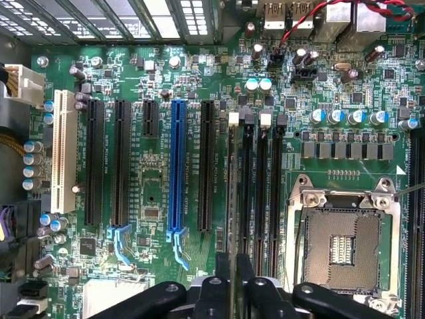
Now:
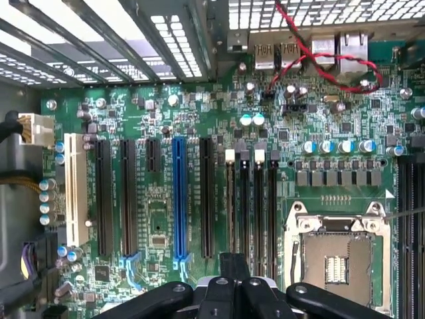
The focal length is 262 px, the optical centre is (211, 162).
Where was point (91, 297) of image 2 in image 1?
[75, 272]
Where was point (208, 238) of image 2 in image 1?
[206, 210]
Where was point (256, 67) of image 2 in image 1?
[266, 27]
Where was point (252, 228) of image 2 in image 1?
[253, 202]
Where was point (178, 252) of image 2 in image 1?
[172, 224]
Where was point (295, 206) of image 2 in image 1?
[300, 179]
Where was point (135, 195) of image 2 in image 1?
[128, 162]
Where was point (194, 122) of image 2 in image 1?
[196, 86]
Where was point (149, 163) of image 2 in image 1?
[146, 126]
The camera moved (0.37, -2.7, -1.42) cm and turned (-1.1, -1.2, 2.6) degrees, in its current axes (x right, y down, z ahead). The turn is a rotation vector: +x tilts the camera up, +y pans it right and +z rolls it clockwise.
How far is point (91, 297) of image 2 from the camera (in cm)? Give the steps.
Match in image 1: (75, 272)
Lens distortion: small
Without the rotation = (75, 272) rotated by (1.1, 1.2, -2.6) degrees = (88, 271)
Disparity in y = 271 - 297 = -26 px
Pixels from centre = 271 - 162 = 109 px
Depth = (focal length * move down - pixels from centre * move ahead) / disparity = (262 * (-2.7) - 109 * (-1.42)) / (-26) = (-707.4 - (-154.78)) / (-26) = -552.62 / (-26) = 21.3 cm
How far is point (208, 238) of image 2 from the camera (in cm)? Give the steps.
Match in image 1: (206, 210)
Lens distortion: small
Without the rotation = (206, 210) rotated by (1.1, 1.2, -2.6) degrees = (214, 205)
Disparity in y = 205 - 238 = -33 px
Pixels from centre = 205 - 162 = 43 px
Depth = (focal length * move down - pixels from centre * move ahead) / disparity = (262 * (-2.7) - 43 * (-1.42)) / (-33) = (-707.4 - (-61.06)) / (-33) = -646.34 / (-33) = 19.6 cm
